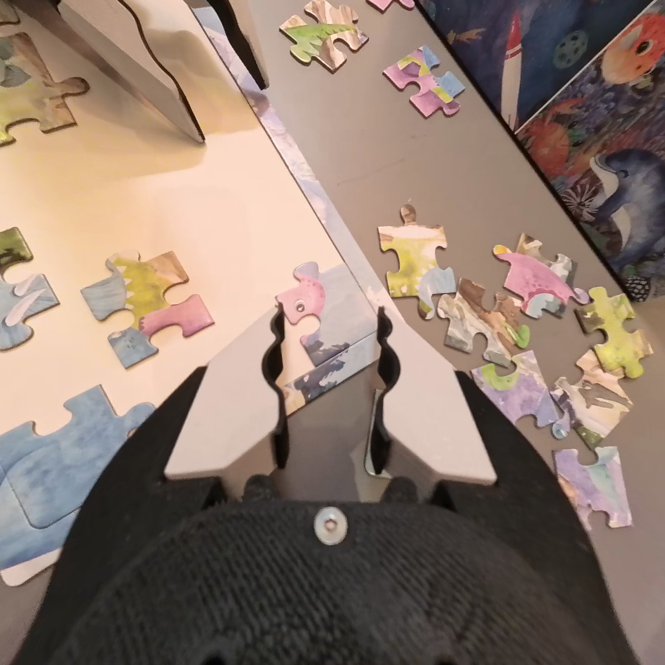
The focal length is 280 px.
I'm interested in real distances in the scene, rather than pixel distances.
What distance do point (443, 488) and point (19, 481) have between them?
17.6 centimetres

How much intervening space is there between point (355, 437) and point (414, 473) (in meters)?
0.088

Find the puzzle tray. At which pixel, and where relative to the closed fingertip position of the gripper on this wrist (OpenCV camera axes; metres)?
[223, 201], offset (-0.063, -0.062, 0.009)

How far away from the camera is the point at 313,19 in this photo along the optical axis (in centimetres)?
19.8

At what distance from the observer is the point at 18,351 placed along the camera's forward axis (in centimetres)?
13.1

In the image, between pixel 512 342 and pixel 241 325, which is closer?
pixel 241 325

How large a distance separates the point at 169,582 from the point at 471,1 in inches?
12.96

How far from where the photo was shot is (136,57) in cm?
13.1

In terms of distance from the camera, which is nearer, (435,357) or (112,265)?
(435,357)

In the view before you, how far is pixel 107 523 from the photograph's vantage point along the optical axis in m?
0.054

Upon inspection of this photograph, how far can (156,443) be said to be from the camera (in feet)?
0.222

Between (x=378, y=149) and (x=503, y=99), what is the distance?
0.106 meters

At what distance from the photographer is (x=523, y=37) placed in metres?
0.182

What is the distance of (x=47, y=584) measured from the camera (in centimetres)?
11.8

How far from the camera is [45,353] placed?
133 millimetres

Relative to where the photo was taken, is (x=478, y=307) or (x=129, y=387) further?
(x=478, y=307)

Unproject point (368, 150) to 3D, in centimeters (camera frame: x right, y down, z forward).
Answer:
(2.4, -12.1, 18.6)

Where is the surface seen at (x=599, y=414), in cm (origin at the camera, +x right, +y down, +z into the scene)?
(17.2, 5.3, 17.9)
